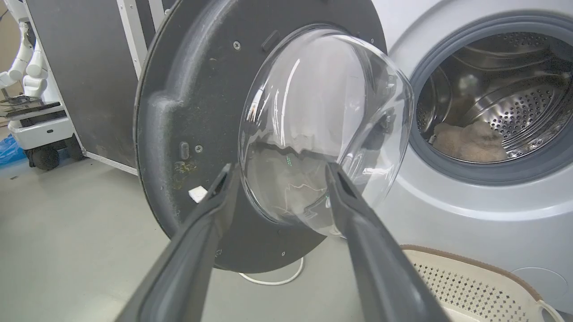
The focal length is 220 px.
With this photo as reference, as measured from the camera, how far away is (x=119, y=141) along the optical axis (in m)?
0.94

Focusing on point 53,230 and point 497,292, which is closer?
point 497,292

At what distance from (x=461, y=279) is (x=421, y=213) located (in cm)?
17.4

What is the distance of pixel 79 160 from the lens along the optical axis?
158.4cm

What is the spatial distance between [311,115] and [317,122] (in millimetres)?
12

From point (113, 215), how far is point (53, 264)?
272 millimetres

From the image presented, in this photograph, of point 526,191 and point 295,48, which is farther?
point 526,191

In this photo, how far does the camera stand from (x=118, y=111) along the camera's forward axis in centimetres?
83.8

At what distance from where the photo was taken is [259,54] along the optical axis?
9.11 inches

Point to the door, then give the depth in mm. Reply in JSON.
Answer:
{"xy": [192, 112], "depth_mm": 201}

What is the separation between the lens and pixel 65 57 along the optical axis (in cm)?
89.6

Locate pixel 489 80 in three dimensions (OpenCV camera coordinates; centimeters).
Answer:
(66.1, -24.8, 68.1)

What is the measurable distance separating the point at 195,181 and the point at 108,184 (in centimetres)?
139.6

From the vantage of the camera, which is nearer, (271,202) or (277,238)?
(271,202)

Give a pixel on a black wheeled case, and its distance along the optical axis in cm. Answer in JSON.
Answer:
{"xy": [98, 66], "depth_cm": 78.3}

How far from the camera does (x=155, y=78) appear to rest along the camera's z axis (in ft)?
0.62

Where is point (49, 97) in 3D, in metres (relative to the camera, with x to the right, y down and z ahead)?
(-1.446, -0.359, 1.249)

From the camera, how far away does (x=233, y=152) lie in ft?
0.79

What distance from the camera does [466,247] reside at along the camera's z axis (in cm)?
53.4
